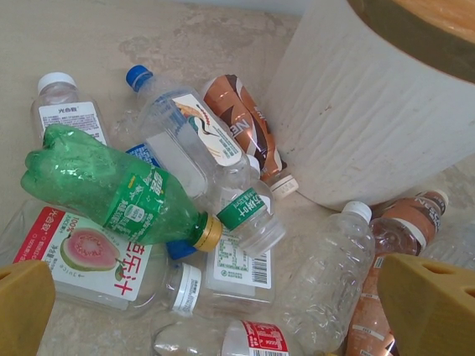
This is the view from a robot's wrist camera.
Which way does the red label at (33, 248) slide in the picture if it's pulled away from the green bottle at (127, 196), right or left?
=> Left.
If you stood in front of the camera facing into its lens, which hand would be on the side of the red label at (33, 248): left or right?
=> Right.
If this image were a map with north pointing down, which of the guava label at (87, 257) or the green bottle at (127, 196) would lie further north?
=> The guava label.
